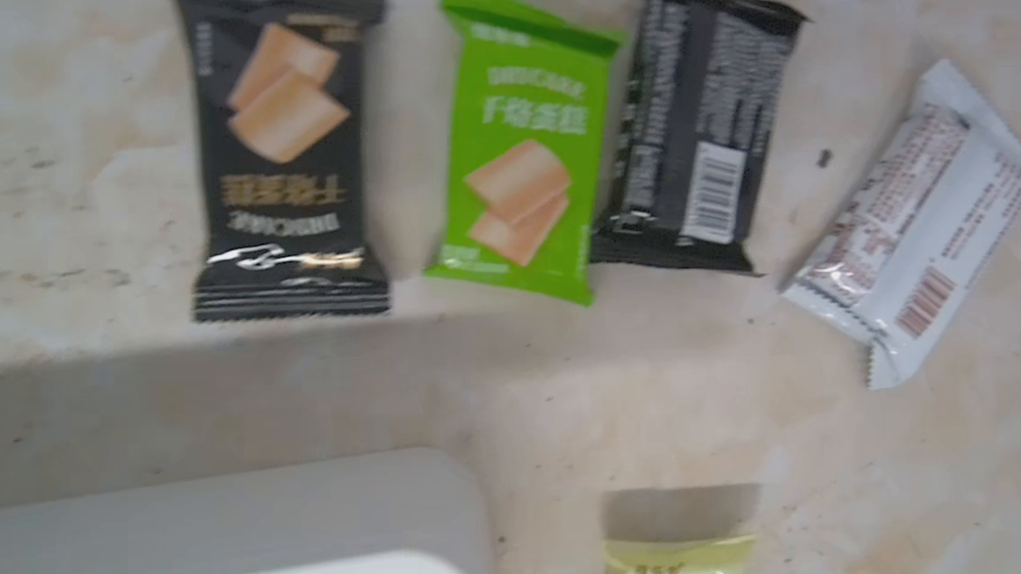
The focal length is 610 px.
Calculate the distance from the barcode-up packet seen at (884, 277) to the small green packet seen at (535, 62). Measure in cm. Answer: About 12.5 cm.
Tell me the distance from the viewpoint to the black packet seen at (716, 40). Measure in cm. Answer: About 17.5 cm.
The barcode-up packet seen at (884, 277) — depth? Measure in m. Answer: About 0.193 m.
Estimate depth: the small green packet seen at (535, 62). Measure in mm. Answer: About 170 mm.
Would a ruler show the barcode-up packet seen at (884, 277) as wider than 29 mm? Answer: Yes.
